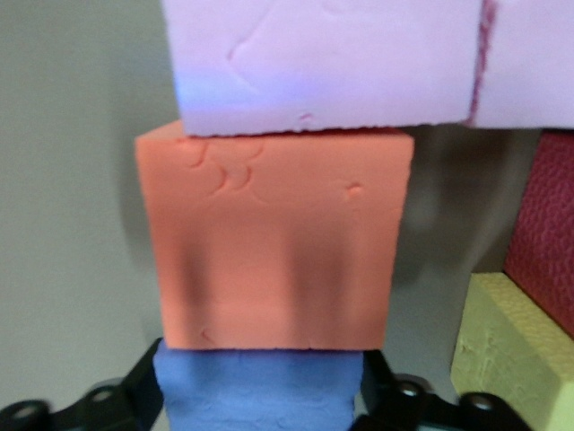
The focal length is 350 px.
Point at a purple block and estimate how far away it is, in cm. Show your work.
Position in the image: (260, 395)
Edges: (159, 385), (354, 395)
Size in pixels = √((354 - 159)² + (395 - 385)²) = 195 px
Physical size ≈ 6.3 cm
Distance = focal length × physical size / size in pixels = 350 × 6.3 / 195 = 11.3 cm
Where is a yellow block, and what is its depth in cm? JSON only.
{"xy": [511, 355], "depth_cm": 12.4}
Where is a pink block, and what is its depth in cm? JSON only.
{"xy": [323, 64], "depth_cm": 6.7}
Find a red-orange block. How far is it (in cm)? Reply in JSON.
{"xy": [273, 239], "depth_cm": 8.4}
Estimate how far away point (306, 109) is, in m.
0.071
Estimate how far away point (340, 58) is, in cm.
6.7
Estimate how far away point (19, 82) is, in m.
0.128
